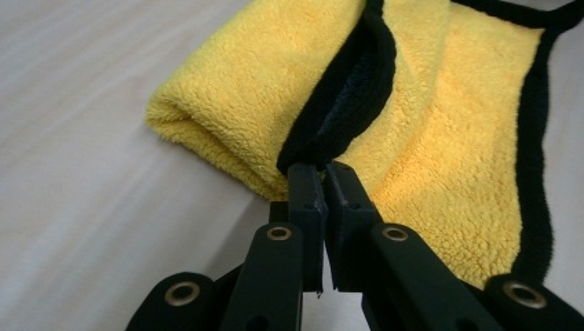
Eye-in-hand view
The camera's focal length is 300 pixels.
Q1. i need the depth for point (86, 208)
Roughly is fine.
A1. ~11 cm

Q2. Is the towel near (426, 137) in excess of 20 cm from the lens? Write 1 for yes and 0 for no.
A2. 0

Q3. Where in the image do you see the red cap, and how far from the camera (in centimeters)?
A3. I don't see any red cap in this image.

